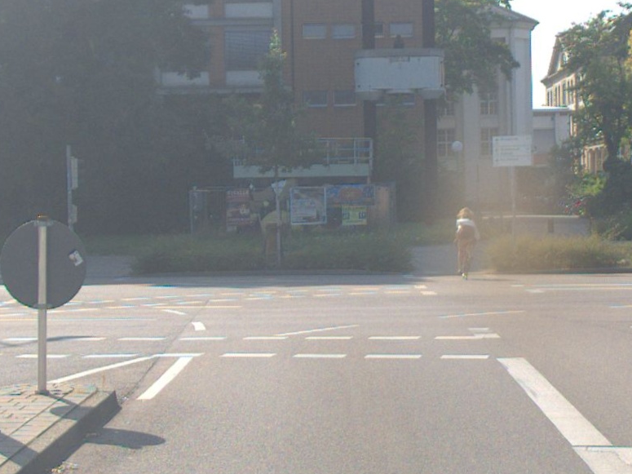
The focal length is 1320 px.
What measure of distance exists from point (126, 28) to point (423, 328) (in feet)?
114

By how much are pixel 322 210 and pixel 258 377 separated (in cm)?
3412

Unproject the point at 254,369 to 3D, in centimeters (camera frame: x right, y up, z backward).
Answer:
(-53, -109, -1150)

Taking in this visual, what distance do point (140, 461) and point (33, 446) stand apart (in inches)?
23.7

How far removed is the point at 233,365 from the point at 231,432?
356 cm

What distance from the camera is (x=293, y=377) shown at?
10937 mm

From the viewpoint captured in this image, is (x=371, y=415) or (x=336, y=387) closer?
(x=371, y=415)

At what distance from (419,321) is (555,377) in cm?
578

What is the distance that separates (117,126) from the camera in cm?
5026

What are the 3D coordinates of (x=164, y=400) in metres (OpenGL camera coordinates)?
(-1.11, -1.14, -9.72)

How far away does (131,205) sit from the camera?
53.6 metres

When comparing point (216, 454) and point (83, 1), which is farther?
point (83, 1)

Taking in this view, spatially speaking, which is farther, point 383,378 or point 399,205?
point 399,205

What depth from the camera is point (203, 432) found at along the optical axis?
8419 millimetres

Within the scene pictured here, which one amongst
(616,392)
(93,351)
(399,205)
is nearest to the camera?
(616,392)

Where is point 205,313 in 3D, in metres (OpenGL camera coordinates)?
(-1.62, -1.07, -19.41)

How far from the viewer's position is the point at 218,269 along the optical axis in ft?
118

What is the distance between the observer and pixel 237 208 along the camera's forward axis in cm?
4537

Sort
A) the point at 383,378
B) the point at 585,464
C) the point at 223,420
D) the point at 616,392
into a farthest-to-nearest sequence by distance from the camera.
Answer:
the point at 383,378, the point at 616,392, the point at 223,420, the point at 585,464

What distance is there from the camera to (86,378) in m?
11.2

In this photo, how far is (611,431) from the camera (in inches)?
327

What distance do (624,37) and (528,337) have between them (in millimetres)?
51755

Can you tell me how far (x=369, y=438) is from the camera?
27.0 ft
